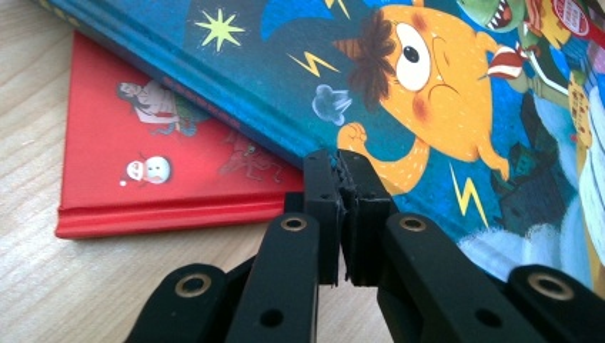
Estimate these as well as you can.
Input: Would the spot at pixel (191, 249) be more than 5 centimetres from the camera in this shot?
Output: yes
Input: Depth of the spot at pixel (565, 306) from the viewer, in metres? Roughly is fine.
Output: 0.05 metres
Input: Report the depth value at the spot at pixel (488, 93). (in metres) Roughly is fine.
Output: 0.17 metres
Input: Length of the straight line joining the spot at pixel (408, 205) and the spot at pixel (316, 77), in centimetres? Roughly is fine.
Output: 6 centimetres
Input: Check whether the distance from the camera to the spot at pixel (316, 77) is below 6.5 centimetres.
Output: no
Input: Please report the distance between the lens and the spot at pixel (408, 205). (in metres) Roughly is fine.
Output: 0.12 metres
